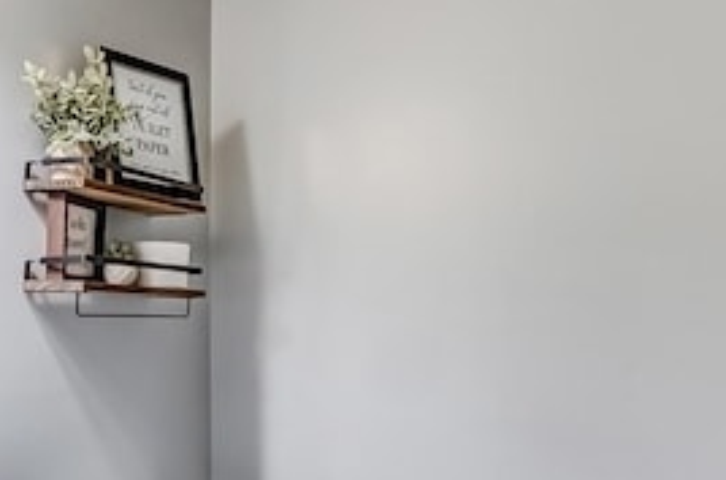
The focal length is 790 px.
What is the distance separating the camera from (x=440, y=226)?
196 centimetres

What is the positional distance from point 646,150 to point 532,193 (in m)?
0.25

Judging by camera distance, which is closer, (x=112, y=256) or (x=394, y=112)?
(x=112, y=256)

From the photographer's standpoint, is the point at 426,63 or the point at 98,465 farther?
the point at 426,63

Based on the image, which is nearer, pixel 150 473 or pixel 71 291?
pixel 71 291

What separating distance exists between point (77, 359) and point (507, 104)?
115 centimetres

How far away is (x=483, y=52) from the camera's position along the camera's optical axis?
197 cm

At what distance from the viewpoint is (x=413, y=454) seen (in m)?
1.93

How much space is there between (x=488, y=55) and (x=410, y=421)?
90cm

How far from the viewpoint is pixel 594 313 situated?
5.96ft

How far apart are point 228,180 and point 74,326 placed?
0.69 m

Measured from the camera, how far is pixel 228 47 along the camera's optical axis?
7.37ft

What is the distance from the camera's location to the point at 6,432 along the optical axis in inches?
57.3

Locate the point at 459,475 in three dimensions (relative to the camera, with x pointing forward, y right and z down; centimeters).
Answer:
(188, 23, 57)

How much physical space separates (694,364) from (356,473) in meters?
0.82

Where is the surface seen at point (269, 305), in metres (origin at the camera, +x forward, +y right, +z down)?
(2.13, -0.26, 0.18)

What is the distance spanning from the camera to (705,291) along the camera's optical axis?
68.9 inches

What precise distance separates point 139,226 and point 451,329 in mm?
801

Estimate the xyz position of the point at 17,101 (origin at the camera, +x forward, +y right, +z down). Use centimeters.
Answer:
(155, -70, -28)

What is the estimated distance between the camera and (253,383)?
2.12m

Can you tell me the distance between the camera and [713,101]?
1788mm
